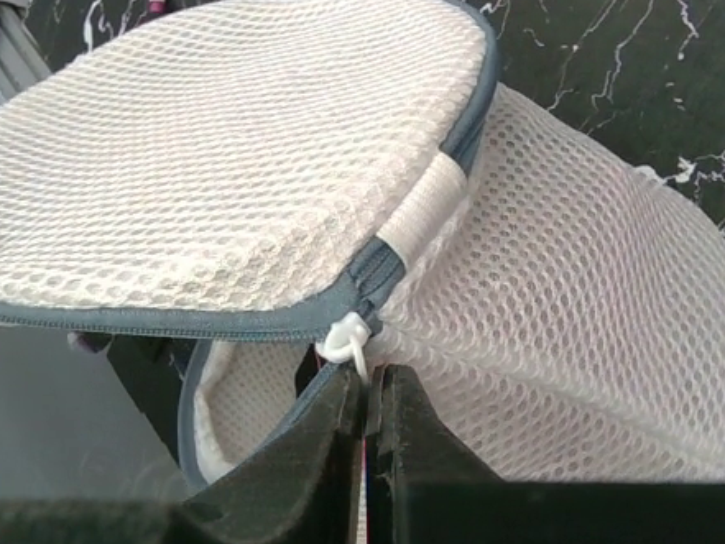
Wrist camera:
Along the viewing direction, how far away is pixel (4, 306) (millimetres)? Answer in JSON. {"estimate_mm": 153}
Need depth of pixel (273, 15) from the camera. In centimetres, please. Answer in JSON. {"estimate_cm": 21.7}
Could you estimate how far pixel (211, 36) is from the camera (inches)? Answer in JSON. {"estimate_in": 8.4}
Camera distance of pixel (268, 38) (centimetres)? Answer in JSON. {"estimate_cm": 20.6}
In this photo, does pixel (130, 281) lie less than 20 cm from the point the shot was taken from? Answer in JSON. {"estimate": true}
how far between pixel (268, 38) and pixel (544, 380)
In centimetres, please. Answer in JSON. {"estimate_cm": 12.3}
